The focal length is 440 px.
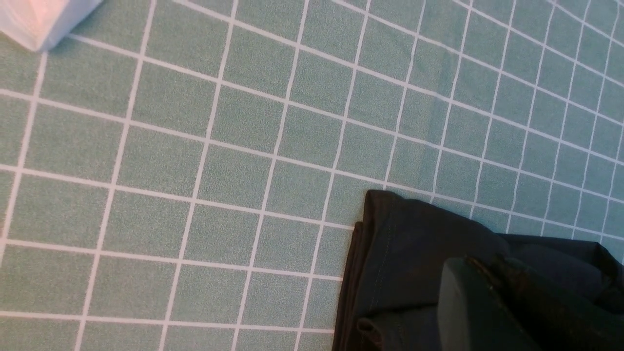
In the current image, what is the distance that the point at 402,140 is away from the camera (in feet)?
1.17

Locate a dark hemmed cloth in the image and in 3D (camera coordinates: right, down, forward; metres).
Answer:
(404,244), at (0.073, 0.051, 0.353)

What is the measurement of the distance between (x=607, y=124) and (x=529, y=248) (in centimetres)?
18.0

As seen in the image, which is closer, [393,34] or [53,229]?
[53,229]

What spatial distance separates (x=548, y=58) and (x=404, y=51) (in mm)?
167

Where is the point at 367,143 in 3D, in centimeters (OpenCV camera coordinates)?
(4.3, -2.9, 34.2)

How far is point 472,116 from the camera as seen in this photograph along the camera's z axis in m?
0.39

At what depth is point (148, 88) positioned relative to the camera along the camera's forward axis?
0.27m

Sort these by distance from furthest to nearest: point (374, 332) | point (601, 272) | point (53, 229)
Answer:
point (601, 272)
point (374, 332)
point (53, 229)

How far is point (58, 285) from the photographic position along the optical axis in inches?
10.15

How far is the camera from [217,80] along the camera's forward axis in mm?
291

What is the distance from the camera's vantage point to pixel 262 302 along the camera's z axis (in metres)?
0.31

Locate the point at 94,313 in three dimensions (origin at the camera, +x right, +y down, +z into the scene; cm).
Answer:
(-13.1, 8.0, 26.7)

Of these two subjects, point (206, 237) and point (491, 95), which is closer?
point (206, 237)

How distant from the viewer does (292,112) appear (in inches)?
12.37

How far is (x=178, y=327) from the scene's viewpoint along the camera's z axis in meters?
0.29

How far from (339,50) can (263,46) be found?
59 millimetres

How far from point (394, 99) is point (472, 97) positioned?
0.08m
